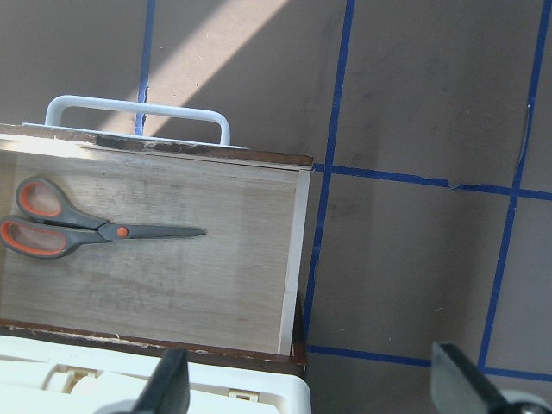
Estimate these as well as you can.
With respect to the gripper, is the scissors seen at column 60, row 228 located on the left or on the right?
My answer: left.
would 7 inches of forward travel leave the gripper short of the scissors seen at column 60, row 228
Yes
